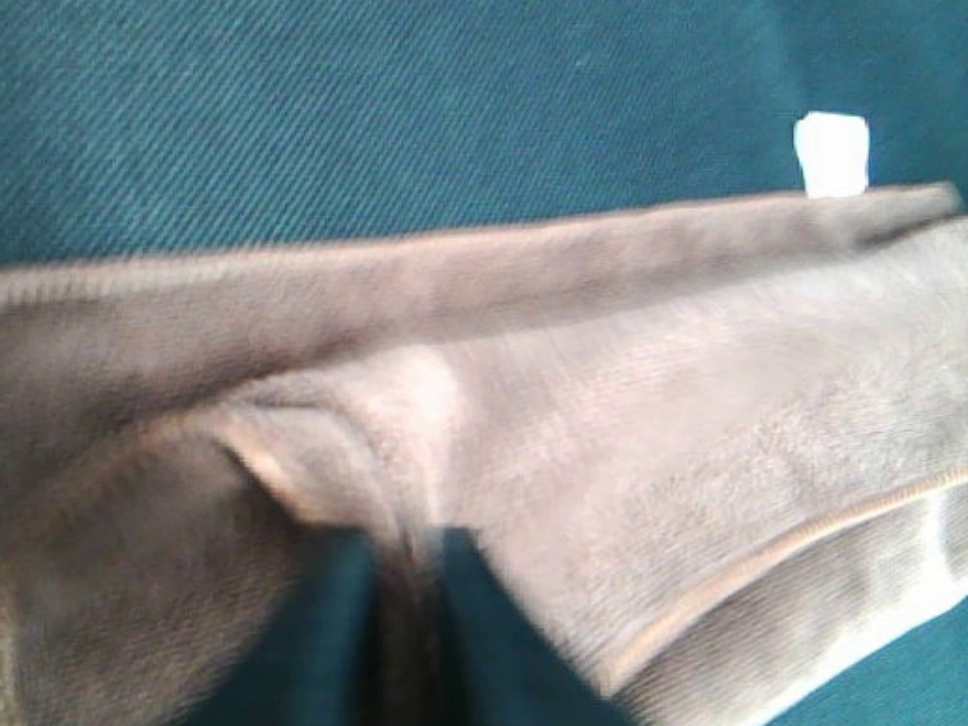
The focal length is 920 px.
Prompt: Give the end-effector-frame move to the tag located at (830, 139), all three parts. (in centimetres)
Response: 14.9 centimeters to the right, 2.8 centimeters up, 21.4 centimeters forward

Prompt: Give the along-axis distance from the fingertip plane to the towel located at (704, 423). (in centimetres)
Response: 10.7 centimeters

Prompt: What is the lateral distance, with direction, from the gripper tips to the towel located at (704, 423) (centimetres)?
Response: 7.9 centimeters to the right

